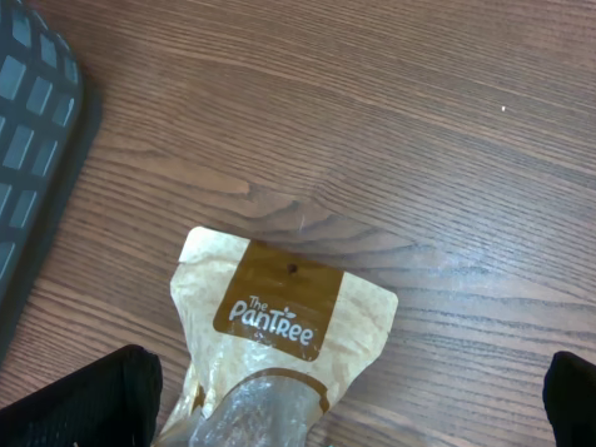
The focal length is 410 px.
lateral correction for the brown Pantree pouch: left
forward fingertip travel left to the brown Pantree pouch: 13.0cm
